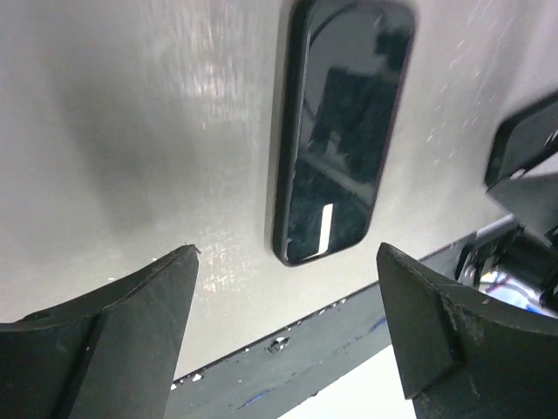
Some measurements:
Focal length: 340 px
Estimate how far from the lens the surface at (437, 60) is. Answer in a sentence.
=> The distance from the camera to the surface at (437, 60) is 21.9 cm.
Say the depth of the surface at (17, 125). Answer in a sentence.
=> The camera sees the surface at (17, 125) at a depth of 11.6 cm.
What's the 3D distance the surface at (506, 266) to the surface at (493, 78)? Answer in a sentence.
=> The real-world distance between the surface at (506, 266) and the surface at (493, 78) is approximately 26.0 cm.
